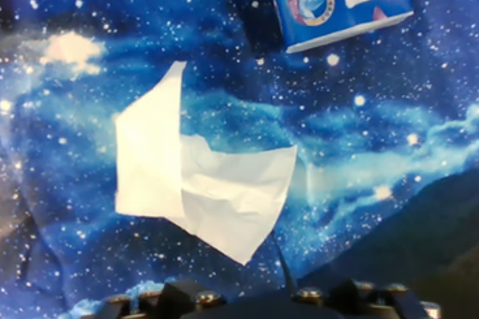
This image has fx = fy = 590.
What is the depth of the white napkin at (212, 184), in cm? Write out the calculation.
Real size ≈ 15.1 cm
Edge pixels: (120, 114), (271, 228)
Size in the image = sqrt((271 - 120)^2 + (228 - 114)^2) = 189 px
Distance = focal length * real size / size in the image = 590 * 15.1 / 189 = 47.1 cm
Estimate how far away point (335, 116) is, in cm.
46.9
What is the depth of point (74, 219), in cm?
46.3
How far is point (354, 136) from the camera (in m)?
0.47
